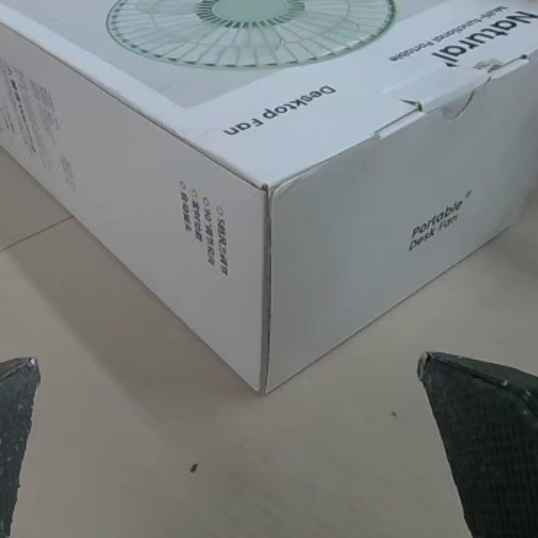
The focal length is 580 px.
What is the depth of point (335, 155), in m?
0.15
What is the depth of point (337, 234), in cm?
17.8
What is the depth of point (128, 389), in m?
0.23
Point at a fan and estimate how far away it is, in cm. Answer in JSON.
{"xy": [189, 28], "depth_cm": 22.1}
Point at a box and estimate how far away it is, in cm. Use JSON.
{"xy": [287, 157], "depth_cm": 15.3}
